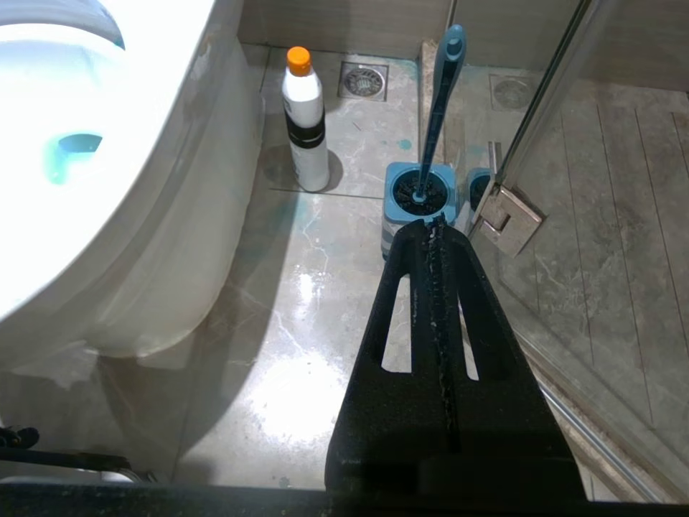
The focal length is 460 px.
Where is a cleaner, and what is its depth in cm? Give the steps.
Pixel: (303, 103)
Endpoints: (286, 120), (323, 117)
Apparent size = √((323 - 286)² + (120 - 117)²) = 37 px
True size ≈ 5.6 cm
Distance from the camera = focal length · true size / apparent size = 460 · 5.6 / 37 = 69.6 cm
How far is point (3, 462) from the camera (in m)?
0.432
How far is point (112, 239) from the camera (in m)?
0.371
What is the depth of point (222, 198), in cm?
72.2
